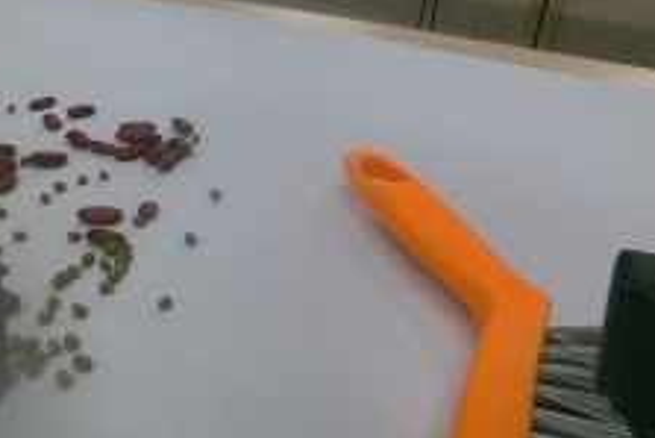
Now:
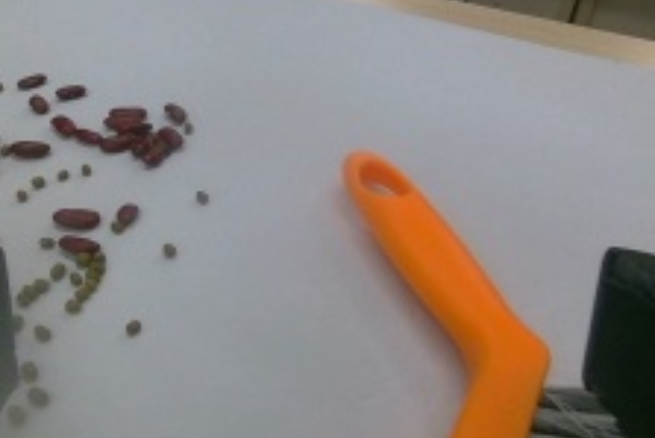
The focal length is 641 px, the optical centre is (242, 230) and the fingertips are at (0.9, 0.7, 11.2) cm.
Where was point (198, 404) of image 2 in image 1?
[233, 363]
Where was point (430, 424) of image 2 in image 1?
[446, 372]
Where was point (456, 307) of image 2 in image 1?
[462, 270]
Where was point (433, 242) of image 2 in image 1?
[436, 219]
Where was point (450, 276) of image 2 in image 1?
[454, 246]
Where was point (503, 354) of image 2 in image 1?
[508, 306]
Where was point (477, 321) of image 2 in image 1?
[481, 281]
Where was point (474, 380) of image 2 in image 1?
[483, 331]
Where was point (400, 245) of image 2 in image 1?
[405, 224]
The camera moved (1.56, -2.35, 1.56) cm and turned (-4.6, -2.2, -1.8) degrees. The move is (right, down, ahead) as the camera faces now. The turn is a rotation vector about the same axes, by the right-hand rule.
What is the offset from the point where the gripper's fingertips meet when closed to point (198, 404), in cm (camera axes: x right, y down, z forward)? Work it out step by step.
Match in image 1: (233, 363)
Lens distortion: small
Corrected for the turn = (233, 363) rotated by (4.6, 2.2, 1.8) degrees = (254, 310)
Disparity in y = 310 - 404 = -94 px
Pixels from centre = 310 - 230 = 80 px
Depth = (focal length * move down - pixels from centre * move ahead) / disparity = (641 * (-2.35) - 80 * 1.56) / (-94) = (-1506.35 - 124.8) / (-94) = -1631.15 / (-94) = 17.4 cm
Right of the camera = (x - centre x) * depth / focal length = (198 - 242) * 17.4 / 641 = -1.2 cm
Down from the camera = (y - centre y) * depth / focal length = (404 - 230) * 17.4 / 641 = 4.7 cm
Offset = (right, down, depth) - fingertips = (-1.2, 4.7, 17.4) - (0.9, 0.7, 11.2) = (-2.1, 4.0, 6.2) cm
Would the fingertips close on that exact spot? no
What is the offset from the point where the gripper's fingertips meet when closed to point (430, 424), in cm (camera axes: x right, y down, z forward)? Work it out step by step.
Match in image 1: (446, 372)
Lens distortion: small
Corrected for the turn = (446, 372) rotated by (4.6, 2.2, 1.8) degrees = (466, 327)
Disparity in y = 327 - 424 = -97 px
Pixels from centre = 327 - 230 = 97 px
Depth = (focal length * move down - pixels from centre * move ahead) / disparity = (641 * (-2.35) - 97 * 1.56) / (-97) = (-1506.35 - 151.32) / (-97) = -1657.67 / (-97) = 17.1 cm
Right of the camera = (x - centre x) * depth / focal length = (430 - 242) * 17.1 / 641 = 5.0 cm
Down from the camera = (y - centre y) * depth / focal length = (424 - 230) * 17.1 / 641 = 5.2 cm
Offset = (right, down, depth) - fingertips = (5.0, 5.2, 17.1) - (0.9, 0.7, 11.2) = (4.1, 4.5, 5.9) cm
Would the fingertips close on that exact spot? no
